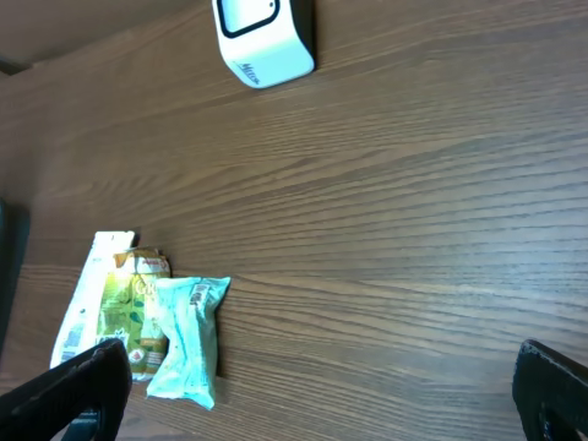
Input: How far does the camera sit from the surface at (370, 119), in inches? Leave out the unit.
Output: 15
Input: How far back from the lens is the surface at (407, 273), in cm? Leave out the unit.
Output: 33
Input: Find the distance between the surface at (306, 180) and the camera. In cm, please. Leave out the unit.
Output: 40
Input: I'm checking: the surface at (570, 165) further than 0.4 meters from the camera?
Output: No
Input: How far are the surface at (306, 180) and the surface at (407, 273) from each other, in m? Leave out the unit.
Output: 0.14
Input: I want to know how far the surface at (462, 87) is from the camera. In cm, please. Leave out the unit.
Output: 33
